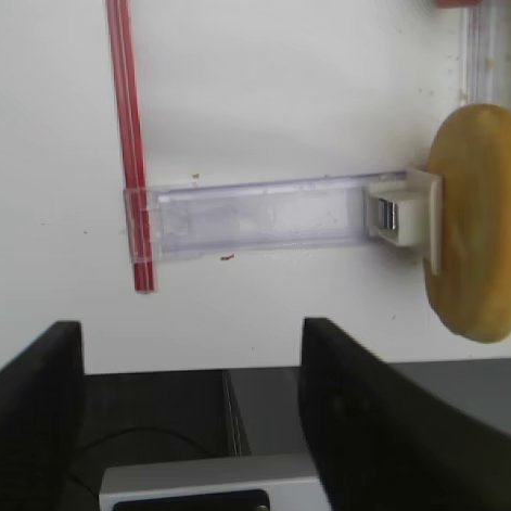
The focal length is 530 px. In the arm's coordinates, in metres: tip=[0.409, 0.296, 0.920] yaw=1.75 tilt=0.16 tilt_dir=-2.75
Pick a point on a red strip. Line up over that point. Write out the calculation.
Red strip: pixel (138, 238)
Where the gripper would land: (198, 224)
Error right in the picture ≈ -0.032 m
Error up in the picture ≈ -0.007 m
Picture right, in the arm's axes = (cos(yaw), sin(yaw)) = (cos(1.75), sin(1.75)) = (-0.178, 0.984)
Picture up, in the arm's axes = (-sin(yaw), cos(yaw)) = (-0.984, -0.178)
Move = error right · picture right + error up · picture up = -0.032 · (-0.178, 0.984) + (-0.007) · (-0.984, -0.178) = (0.013, -0.030) m
Goal = tip + move = (0.409, 0.296) + (0.013, -0.030) = (0.422, 0.266) m
Distance to move = √(0.013² + (-0.030)²) = 0.033 m
Lined up to begin with (within 0.02 m)? 0.033 ≥ 0.02, so no
